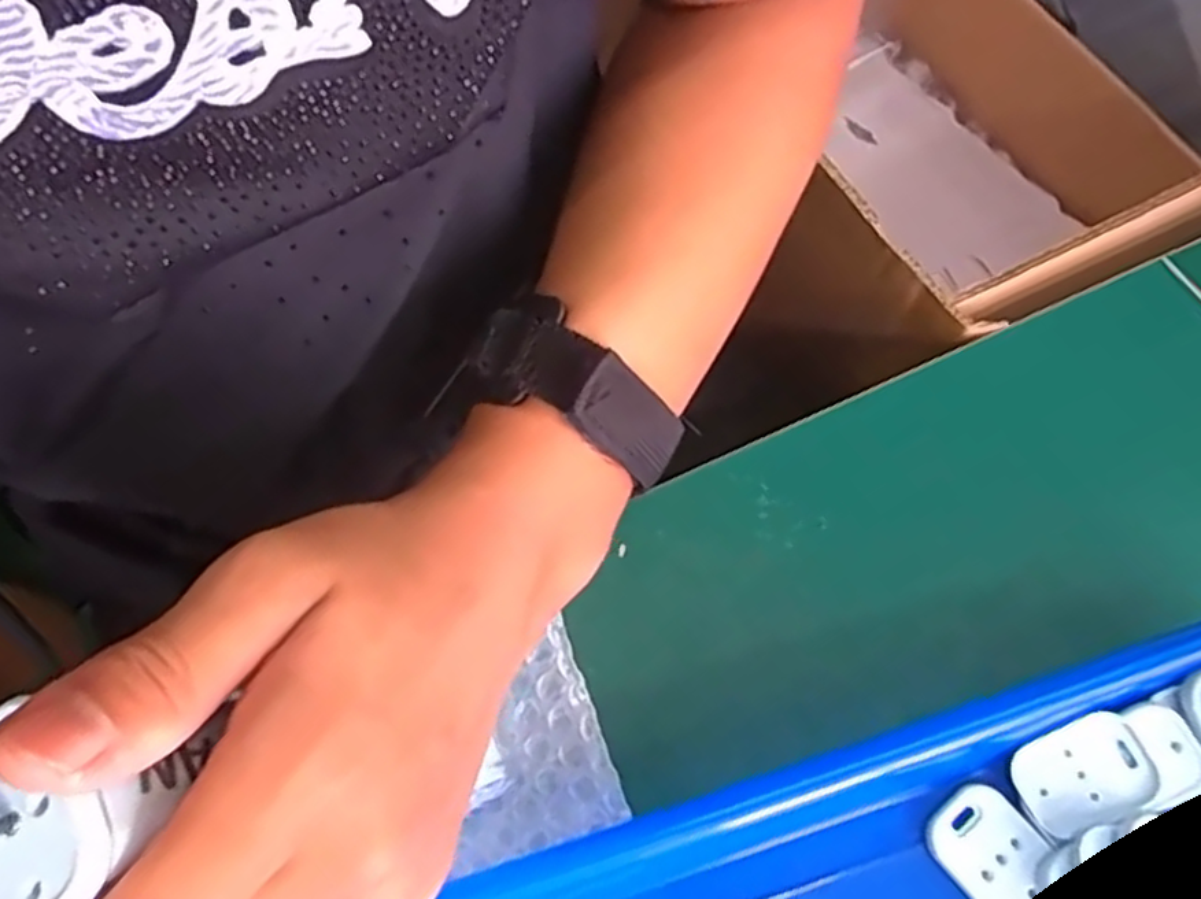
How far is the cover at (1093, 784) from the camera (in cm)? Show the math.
Opposite edges: (1023, 805), (1141, 748)
True size ≈ 4.1 cm
Apparent size = sqrt((1141 - 1023)^2 + (805 - 748)^2) = 131 px
Focal length ≈ 870 px
Distance = focal length * true size / apparent size = 870 * 4.1 / 131 = 27.2 cm
